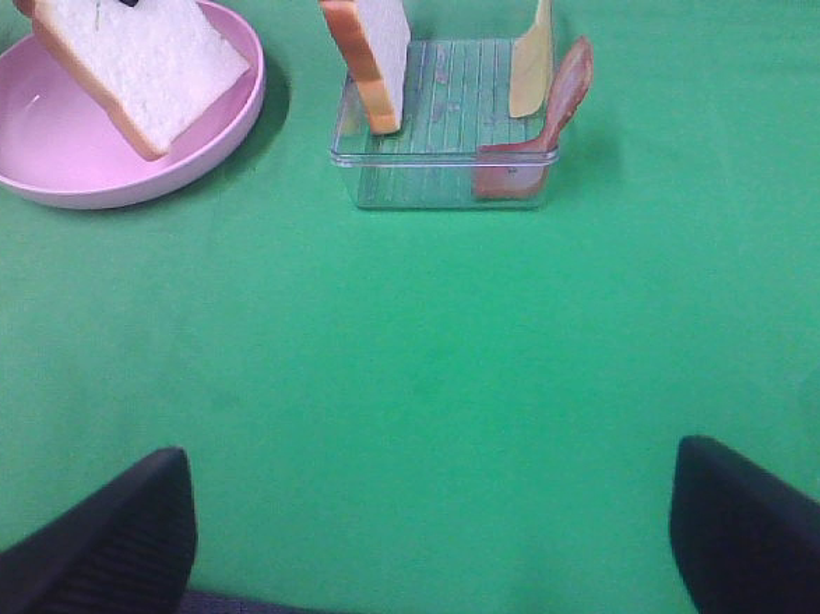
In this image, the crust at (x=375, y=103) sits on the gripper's left.
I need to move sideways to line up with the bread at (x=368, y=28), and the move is 27mm left.
